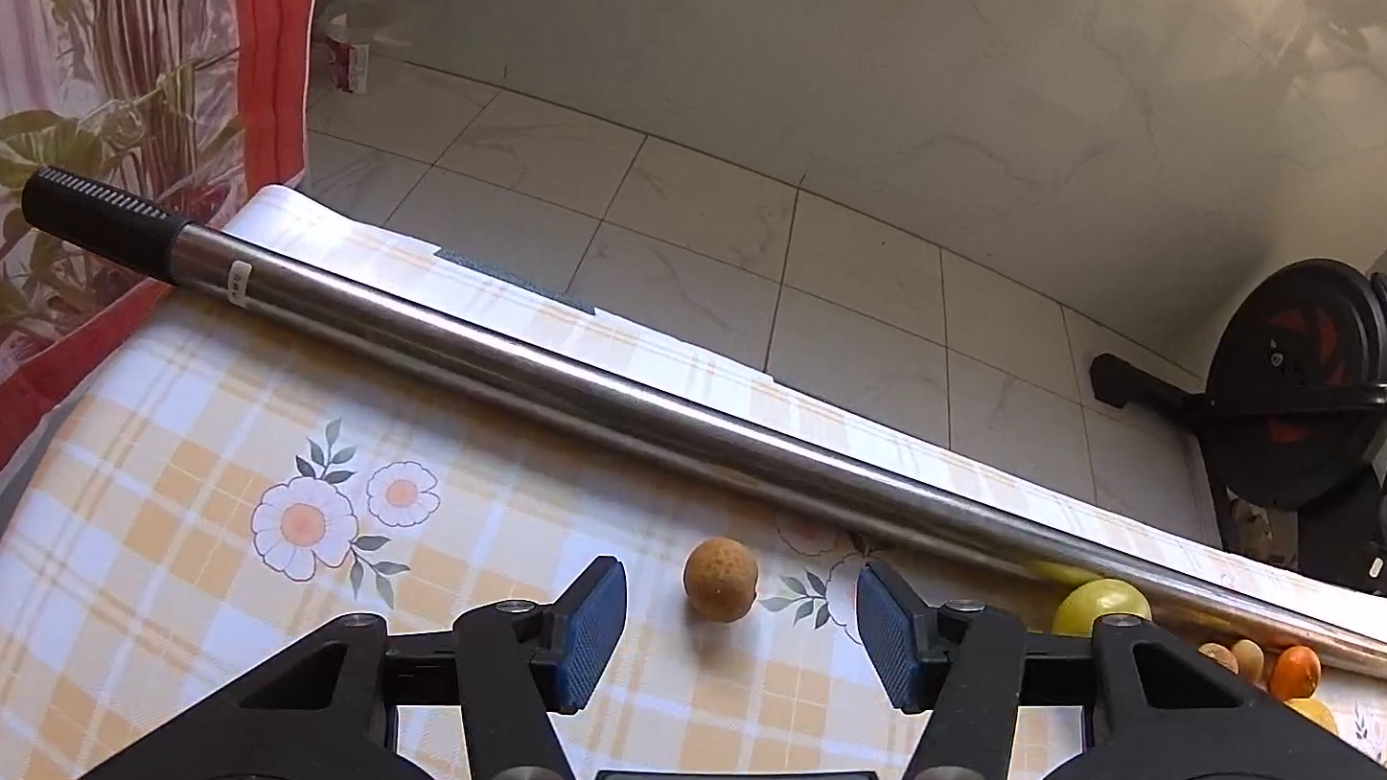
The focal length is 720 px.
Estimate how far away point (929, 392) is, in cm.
109.5
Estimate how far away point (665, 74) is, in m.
1.15
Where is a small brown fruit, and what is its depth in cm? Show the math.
Pixel: (722, 582)
Edges: (714, 621), (727, 537)
Span in the image = sqrt((727 - 714)^2 + (621 - 537)^2) = 85 px
True span: about 2.9 cm
Depth = focal length * true span / span in the image = 720 * 2.9 / 85 = 24.6 cm
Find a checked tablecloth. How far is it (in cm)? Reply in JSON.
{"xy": [205, 448], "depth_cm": 21.0}
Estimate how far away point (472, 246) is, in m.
0.97
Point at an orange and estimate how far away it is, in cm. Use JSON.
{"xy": [1297, 672], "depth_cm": 29.6}
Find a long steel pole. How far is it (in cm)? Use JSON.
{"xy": [656, 409], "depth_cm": 26.3}
